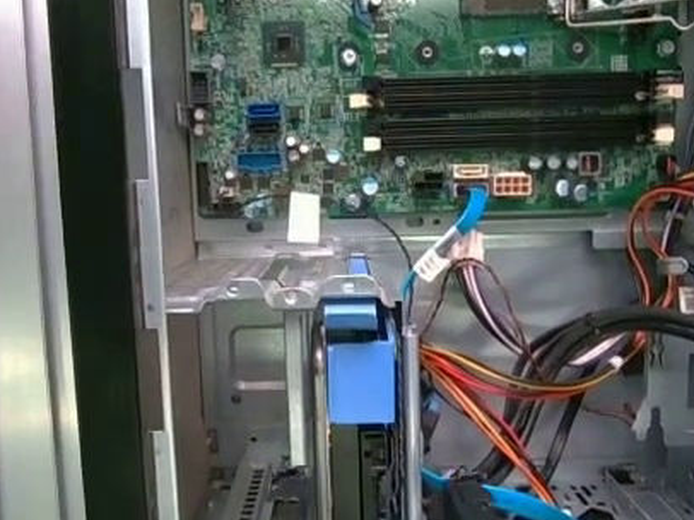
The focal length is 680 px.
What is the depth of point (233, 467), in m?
0.38
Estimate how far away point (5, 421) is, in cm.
39.1
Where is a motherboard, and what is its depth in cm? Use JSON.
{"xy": [388, 65], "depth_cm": 34.4}
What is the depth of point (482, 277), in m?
0.36
